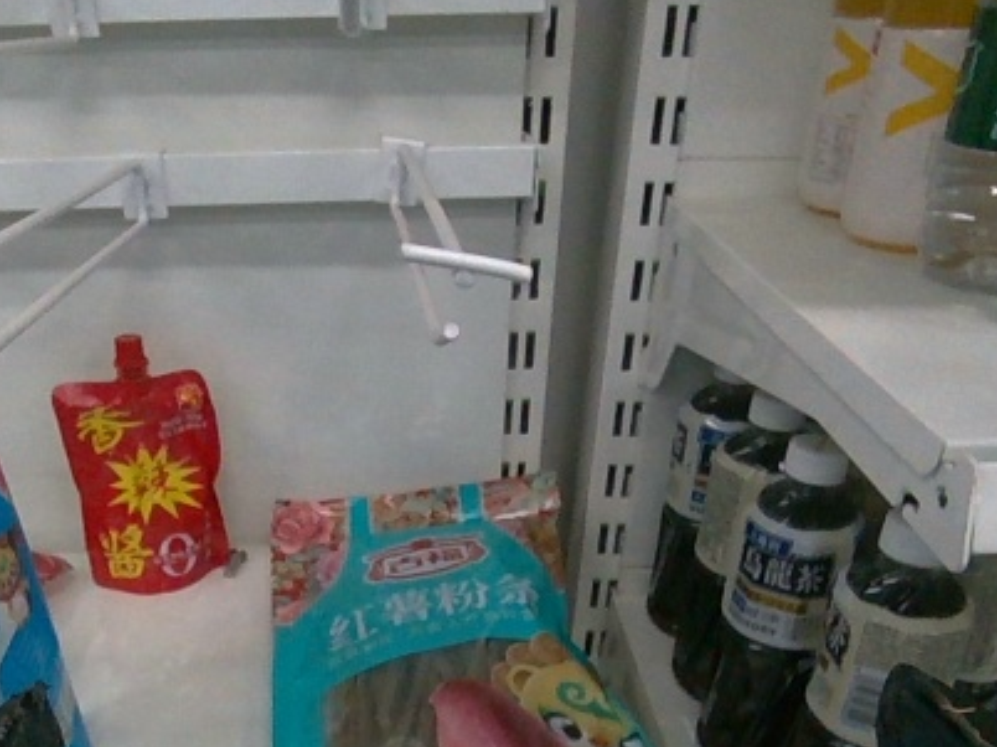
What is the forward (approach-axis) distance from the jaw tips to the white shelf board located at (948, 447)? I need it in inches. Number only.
7.9
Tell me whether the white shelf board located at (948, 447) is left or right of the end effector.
right
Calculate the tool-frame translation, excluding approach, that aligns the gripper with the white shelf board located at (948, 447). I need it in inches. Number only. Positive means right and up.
[6.9, -2.9]
